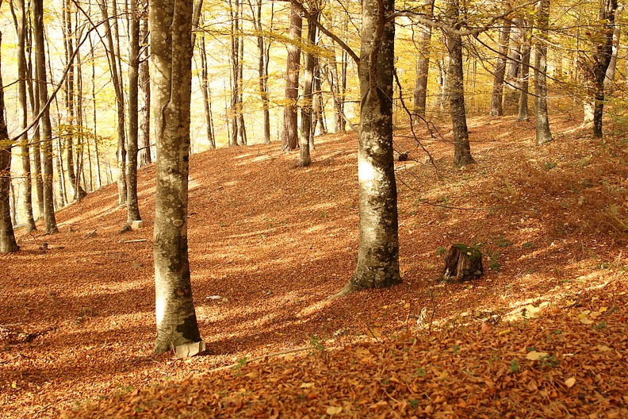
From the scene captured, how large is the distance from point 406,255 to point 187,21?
6.17 metres

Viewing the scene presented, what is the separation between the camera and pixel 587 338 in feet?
14.5

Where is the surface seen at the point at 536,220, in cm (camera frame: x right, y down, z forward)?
(451, 19, 1022)

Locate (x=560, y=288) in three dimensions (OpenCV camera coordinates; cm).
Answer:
(339, 106, 699)

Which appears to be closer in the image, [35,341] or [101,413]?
[101,413]

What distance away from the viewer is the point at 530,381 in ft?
12.4

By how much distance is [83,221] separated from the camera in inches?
701

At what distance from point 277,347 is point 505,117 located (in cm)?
1895

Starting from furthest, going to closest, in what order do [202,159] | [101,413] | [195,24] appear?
1. [202,159]
2. [195,24]
3. [101,413]

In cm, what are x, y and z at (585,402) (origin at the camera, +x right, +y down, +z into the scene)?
(184, 130, 352)

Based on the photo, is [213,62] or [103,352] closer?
[103,352]

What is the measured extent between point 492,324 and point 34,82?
16567 millimetres

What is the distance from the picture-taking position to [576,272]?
768cm

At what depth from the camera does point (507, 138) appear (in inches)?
674

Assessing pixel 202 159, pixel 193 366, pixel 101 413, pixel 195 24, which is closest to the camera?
pixel 101 413

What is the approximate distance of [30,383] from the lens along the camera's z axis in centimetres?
572

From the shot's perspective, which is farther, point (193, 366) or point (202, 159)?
point (202, 159)

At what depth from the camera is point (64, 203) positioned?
25.8m

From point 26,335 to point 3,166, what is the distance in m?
4.84

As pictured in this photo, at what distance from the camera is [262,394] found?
4.04m

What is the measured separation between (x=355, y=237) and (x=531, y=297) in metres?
4.97

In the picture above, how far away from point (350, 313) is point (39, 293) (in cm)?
536

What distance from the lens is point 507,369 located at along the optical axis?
397 centimetres
